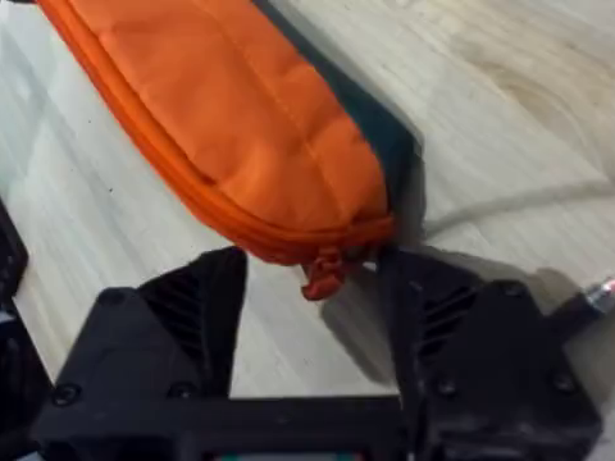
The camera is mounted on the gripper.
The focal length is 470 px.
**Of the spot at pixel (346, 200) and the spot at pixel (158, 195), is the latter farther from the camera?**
Yes

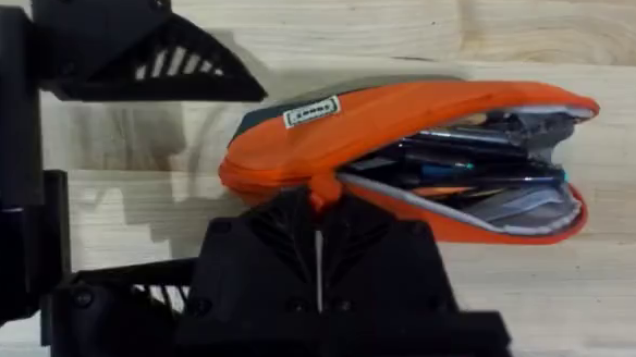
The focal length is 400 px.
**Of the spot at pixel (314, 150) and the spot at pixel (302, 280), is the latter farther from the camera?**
No

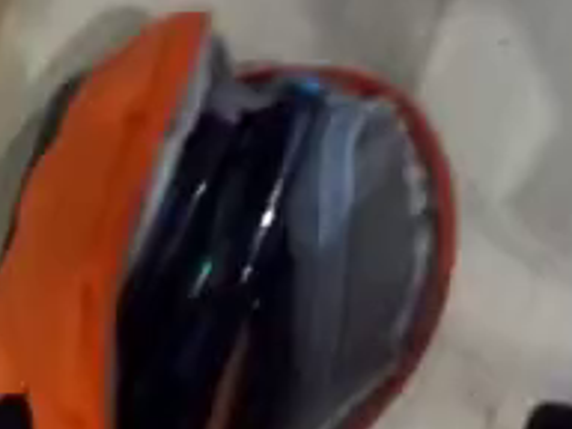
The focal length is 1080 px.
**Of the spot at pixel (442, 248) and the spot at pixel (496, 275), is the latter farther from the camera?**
Yes

